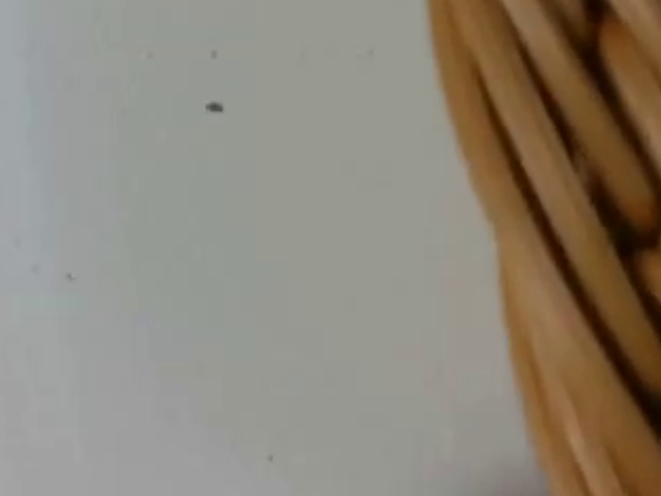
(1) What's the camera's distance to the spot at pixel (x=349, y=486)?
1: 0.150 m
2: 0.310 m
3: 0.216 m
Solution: 1: 0.150 m
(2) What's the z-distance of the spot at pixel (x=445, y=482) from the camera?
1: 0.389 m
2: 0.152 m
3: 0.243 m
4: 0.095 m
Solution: 2: 0.152 m
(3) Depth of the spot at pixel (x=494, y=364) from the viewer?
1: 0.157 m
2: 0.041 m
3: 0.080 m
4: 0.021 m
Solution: 1: 0.157 m
